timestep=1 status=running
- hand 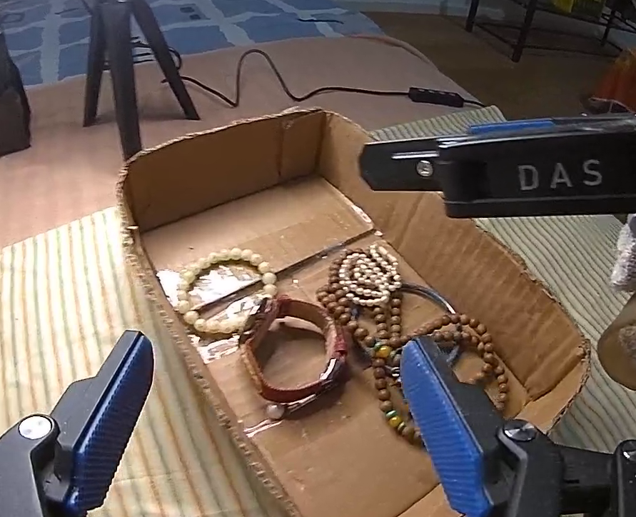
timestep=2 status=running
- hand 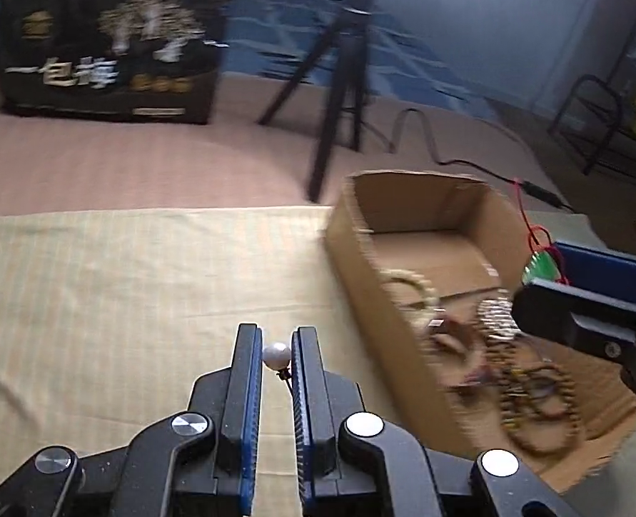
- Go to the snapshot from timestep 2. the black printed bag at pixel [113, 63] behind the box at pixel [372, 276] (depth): 3.1 inches
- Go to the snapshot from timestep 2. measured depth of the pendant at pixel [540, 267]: 5.6 inches
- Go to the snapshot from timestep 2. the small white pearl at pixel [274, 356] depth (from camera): 4.3 inches
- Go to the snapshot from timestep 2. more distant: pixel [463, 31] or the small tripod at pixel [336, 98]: pixel [463, 31]
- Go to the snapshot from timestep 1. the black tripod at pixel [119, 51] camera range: 10.9 inches
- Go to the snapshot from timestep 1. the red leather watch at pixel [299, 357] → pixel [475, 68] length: 60.1 inches
